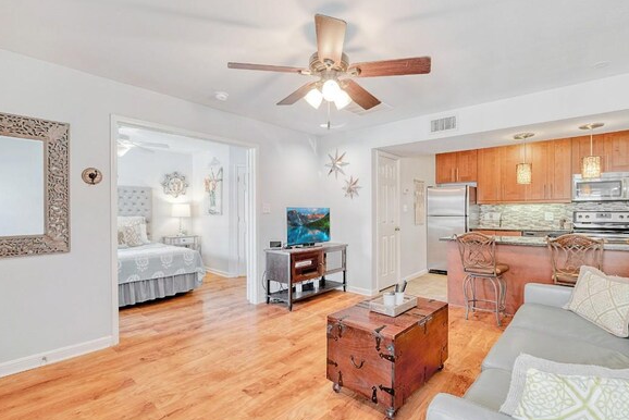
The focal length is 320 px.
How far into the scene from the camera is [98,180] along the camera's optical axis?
2.96 meters

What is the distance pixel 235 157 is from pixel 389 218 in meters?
3.04

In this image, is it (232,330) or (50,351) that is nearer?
(50,351)

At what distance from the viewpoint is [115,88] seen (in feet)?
10.0

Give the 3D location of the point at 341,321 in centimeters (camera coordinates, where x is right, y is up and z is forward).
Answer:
(17, -72, 207)

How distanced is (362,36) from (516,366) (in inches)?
82.6

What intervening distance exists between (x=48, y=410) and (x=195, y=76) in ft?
8.70

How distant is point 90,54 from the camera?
2556mm

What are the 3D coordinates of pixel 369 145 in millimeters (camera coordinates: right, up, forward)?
(784, 916, 4583)

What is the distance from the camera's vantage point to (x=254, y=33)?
86.8 inches

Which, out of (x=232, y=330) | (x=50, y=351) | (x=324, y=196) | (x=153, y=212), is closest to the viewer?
(x=50, y=351)

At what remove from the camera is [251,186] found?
4282 millimetres

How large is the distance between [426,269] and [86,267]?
5273 mm

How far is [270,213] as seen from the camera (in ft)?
14.5

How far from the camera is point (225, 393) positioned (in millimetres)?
2196

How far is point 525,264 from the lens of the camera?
3.59 meters

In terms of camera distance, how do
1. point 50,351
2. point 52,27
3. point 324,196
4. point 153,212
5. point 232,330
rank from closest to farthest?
1. point 52,27
2. point 50,351
3. point 232,330
4. point 324,196
5. point 153,212

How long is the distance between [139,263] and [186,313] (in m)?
0.94

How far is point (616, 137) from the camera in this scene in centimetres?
443

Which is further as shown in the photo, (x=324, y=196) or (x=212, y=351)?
(x=324, y=196)

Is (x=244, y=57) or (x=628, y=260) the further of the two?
(x=628, y=260)

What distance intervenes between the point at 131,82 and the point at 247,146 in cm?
145

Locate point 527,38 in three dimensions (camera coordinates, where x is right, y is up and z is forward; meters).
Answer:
(1.49, 1.20, 2.23)
